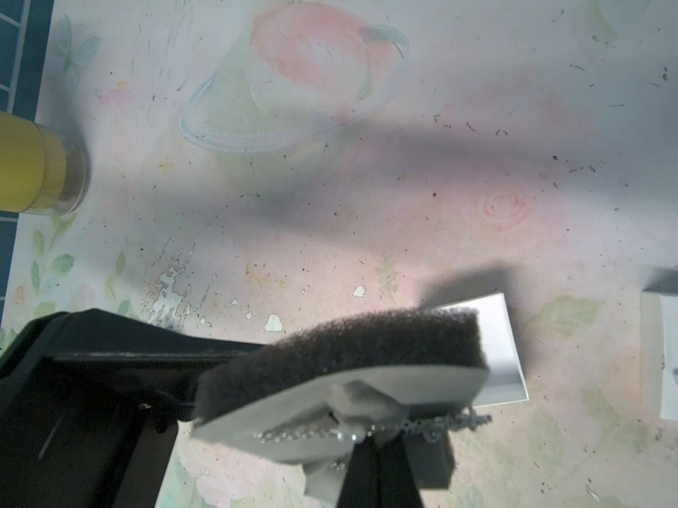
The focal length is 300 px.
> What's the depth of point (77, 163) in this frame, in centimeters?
about 44.7 cm
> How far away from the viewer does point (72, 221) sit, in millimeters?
about 473 mm
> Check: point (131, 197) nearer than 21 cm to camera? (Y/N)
N
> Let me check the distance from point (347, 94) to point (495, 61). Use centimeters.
about 13.5 cm
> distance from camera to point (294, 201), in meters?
about 0.321 m
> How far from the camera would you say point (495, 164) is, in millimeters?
about 241 mm
